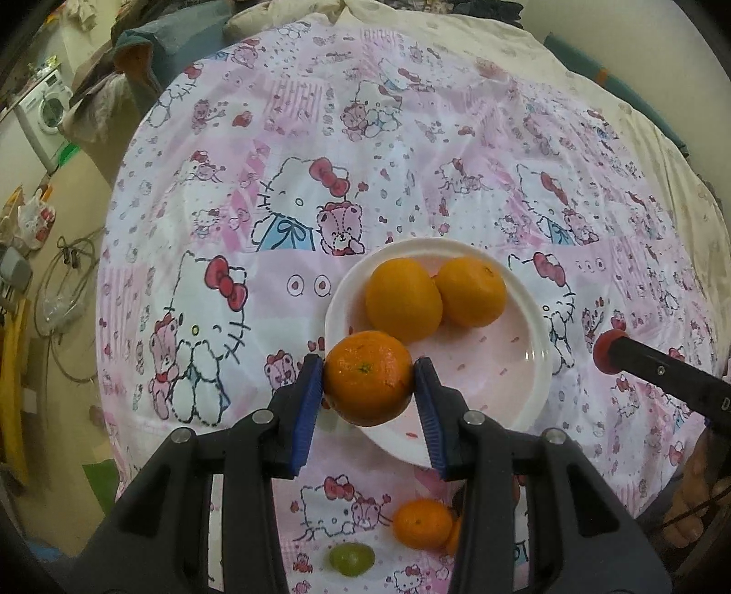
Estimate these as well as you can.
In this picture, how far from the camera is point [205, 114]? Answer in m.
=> 0.274 m
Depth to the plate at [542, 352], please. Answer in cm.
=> 21.5 cm
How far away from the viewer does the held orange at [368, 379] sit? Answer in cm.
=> 10.9 cm
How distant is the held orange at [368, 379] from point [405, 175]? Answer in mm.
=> 252 mm
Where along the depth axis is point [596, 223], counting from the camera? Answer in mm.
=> 295 mm
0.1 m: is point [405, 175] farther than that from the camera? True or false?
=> true
